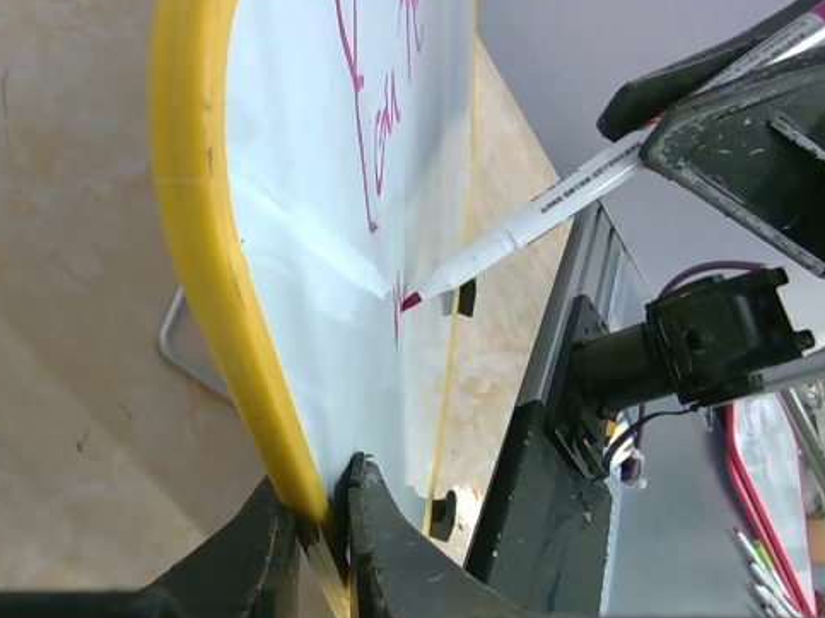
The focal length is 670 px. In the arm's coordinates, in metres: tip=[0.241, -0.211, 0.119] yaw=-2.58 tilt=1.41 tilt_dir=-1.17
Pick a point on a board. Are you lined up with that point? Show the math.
Board: at (310, 239)
Going straight down, the gripper lands at: (102, 560)
Offset right in the image ≈ -0.043 m (as if seen from straight overhead; perspective puts the point's pixel right of the landing spot)
Offset up in the image ≈ 0.016 m
Image right, in the arm's axes = (cos(yaw), sin(yaw)) = (cos(-2.58), sin(-2.58)) = (-0.846, -0.533)
Image up, in the arm's axes = (-sin(yaw), cos(yaw)) = (0.533, -0.846)
Move = offset right × image right + offset up × image up = -0.043 × (-0.846, -0.533) + 0.016 × (0.533, -0.846) = (0.045, 0.009) m
New position = tip + move = (0.241, -0.211) + (0.045, 0.009) = (0.286, -0.202) m
Length of the move = √(0.045² + 0.009²) = 0.046 m
Lined up (within 0.02 m)? 0.046 ≥ 0.02, so no
